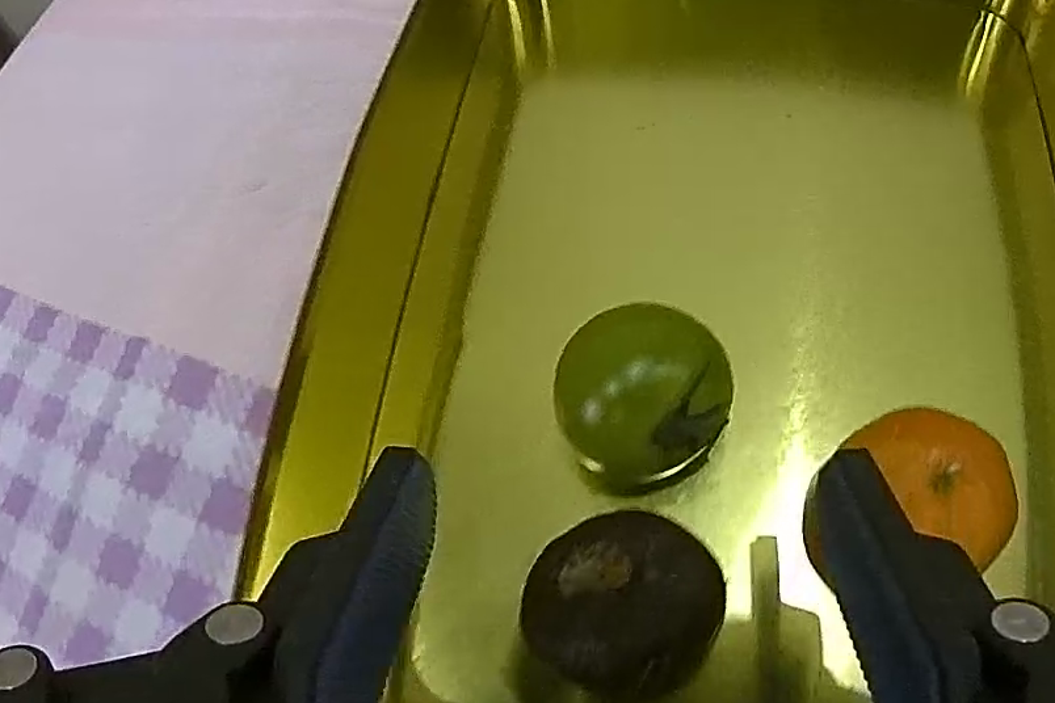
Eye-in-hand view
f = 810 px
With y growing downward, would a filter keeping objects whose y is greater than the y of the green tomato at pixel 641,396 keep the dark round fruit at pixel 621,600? Yes
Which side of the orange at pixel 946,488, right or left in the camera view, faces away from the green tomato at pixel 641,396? Right
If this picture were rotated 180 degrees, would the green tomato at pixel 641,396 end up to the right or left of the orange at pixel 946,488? Right
